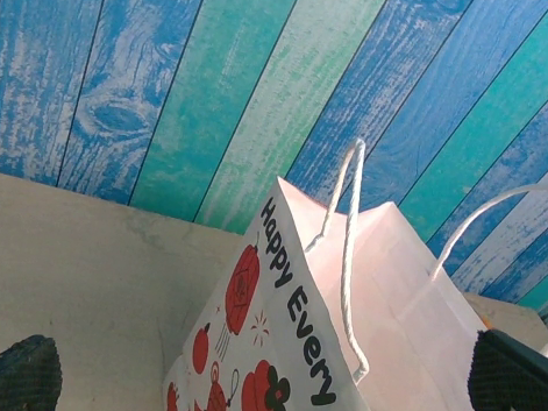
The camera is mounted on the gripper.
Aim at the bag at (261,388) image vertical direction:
down
